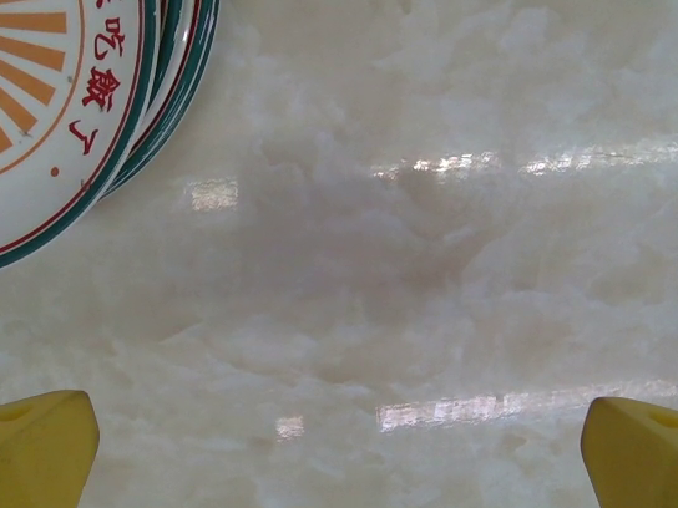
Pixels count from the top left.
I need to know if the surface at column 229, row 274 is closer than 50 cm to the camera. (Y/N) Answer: Y
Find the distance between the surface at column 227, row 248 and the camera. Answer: Looks like 21.2 cm.
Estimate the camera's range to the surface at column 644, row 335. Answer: 22.3 cm.
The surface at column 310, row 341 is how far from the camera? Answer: 22.4 cm.
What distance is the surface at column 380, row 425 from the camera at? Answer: Close to 23.6 cm.
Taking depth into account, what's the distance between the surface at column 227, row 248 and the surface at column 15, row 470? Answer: Around 14.3 cm, point to point.
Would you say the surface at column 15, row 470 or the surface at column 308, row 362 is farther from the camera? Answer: The surface at column 308, row 362.
